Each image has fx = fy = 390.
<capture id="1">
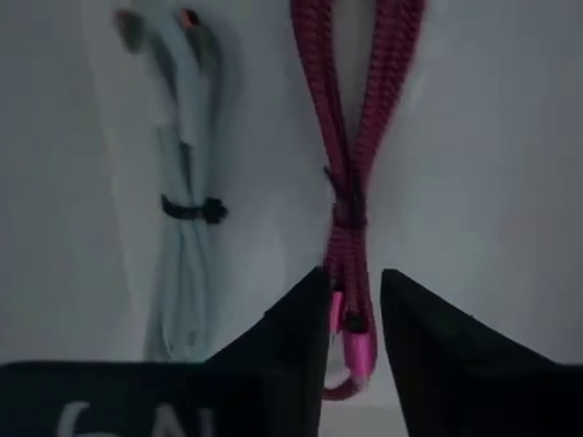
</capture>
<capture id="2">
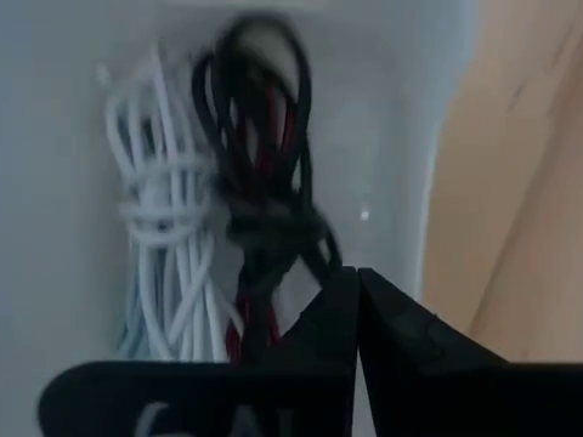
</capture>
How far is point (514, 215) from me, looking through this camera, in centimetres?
17.2cm

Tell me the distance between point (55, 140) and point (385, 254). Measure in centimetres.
15.9cm

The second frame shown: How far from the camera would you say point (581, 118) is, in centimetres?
16.4cm

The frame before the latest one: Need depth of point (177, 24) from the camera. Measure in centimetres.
9.0cm

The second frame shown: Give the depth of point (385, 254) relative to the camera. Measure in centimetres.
18.0cm

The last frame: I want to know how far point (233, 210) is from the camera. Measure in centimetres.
15.9cm

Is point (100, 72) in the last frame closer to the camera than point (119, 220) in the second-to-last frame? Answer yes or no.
no

